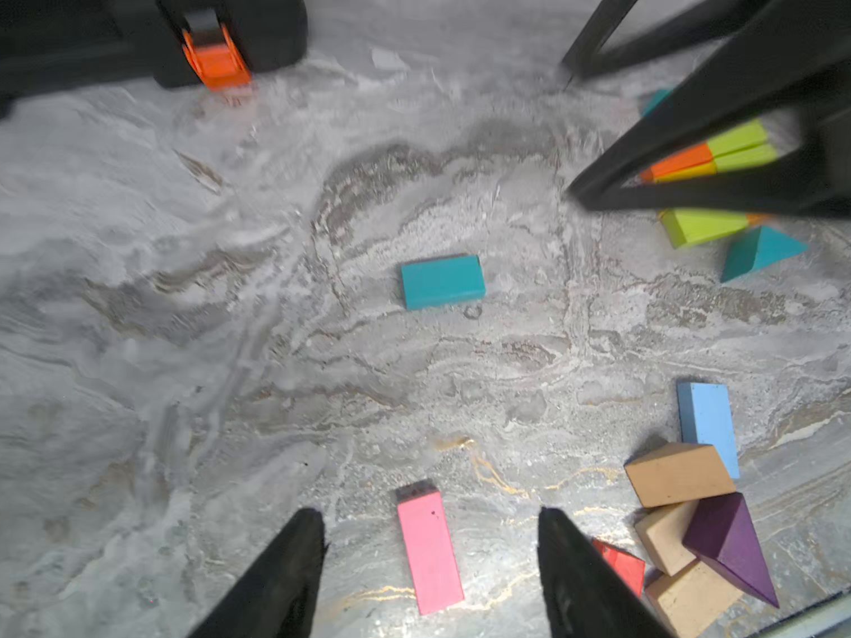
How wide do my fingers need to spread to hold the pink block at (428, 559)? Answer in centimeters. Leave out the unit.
2.9

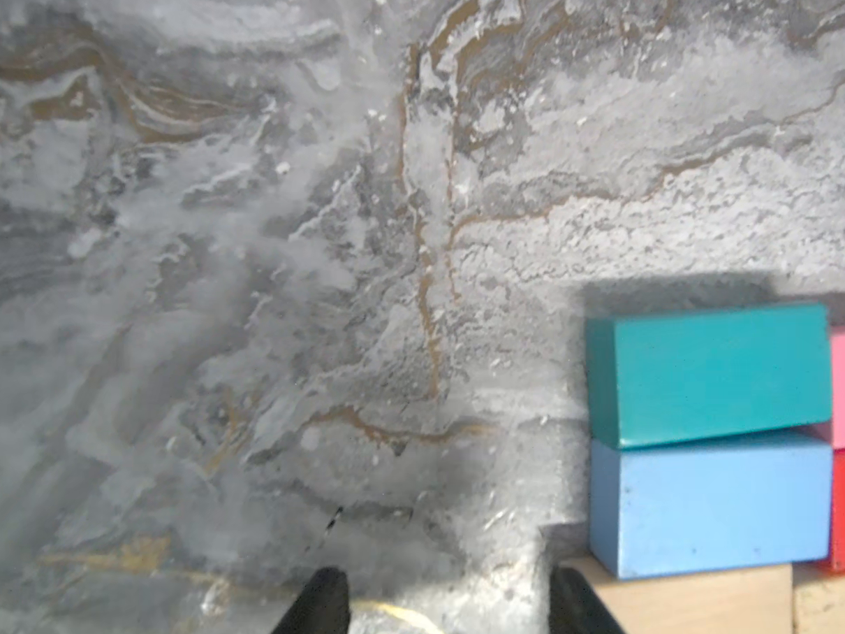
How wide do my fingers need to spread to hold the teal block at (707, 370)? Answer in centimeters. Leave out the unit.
2.9

